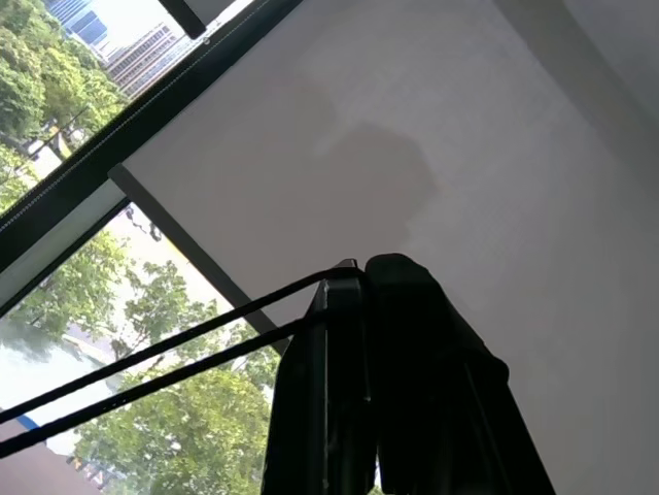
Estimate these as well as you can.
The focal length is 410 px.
Report the depth value at the spot at x=396, y=41.
1) 0.627 m
2) 0.933 m
1
What's the depth to the spot at x=444, y=60?
1) 0.132 m
2) 0.632 m
3) 0.289 m
4) 0.060 m
2
Find the distance between the spot at x=435, y=168 and the spot at x=233, y=222.
1) 0.149 m
2) 0.317 m
3) 0.102 m
4) 0.218 m
2
How far is the spot at x=490, y=259 from me, looking through this camera?
1) 1.281 m
2) 0.620 m
3) 0.891 m
2
How far off is the spot at x=426, y=71 from whoever took this picture?
1) 1.006 m
2) 0.629 m
2
Need depth of the spot at x=233, y=222 from the camera.
1) 0.608 m
2) 0.880 m
1
